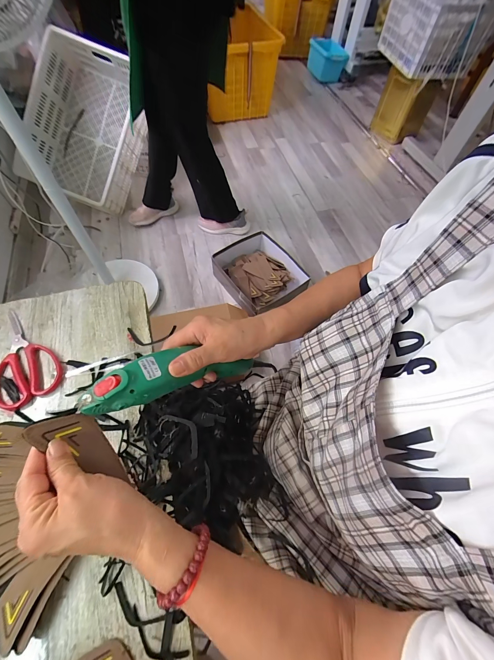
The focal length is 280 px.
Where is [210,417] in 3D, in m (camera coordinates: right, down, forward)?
(-0.053, 0.127, 0.404)

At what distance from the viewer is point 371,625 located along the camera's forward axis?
0.22 m

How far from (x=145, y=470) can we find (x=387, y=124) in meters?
2.49

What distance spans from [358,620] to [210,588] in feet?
0.42

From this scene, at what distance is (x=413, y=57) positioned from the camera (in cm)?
162.4

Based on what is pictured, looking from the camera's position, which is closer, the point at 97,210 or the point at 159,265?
the point at 159,265

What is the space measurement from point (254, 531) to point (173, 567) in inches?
7.58

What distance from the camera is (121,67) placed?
1.28 metres

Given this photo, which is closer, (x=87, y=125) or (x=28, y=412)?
(x=28, y=412)

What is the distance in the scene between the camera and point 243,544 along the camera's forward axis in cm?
36.0

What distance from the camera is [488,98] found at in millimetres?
1423

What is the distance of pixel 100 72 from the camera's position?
1386mm

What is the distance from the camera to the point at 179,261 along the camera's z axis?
4.407ft

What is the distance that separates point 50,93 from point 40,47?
16.1cm

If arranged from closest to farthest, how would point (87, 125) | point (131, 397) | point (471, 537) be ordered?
1. point (471, 537)
2. point (131, 397)
3. point (87, 125)

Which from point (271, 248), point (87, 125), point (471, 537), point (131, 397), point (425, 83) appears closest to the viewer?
point (471, 537)

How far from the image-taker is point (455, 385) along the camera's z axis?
0.623 ft

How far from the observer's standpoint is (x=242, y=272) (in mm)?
1163

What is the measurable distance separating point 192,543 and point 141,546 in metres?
0.04

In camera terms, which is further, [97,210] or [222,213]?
[97,210]

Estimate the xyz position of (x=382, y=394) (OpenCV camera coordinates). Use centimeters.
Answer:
(10.7, 5.1, 21.9)

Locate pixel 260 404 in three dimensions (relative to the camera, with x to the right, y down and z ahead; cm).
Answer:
(2.3, 12.3, 45.5)

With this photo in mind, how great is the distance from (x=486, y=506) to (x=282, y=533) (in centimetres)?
28.1
